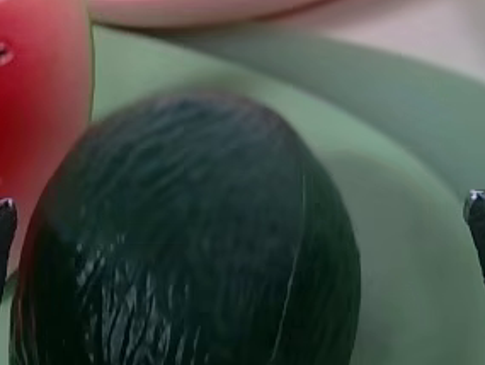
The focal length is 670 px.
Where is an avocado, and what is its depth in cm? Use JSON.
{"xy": [186, 312], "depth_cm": 9.0}
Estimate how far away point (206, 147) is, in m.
0.101
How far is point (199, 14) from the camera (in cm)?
19.0
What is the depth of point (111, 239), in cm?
10.0
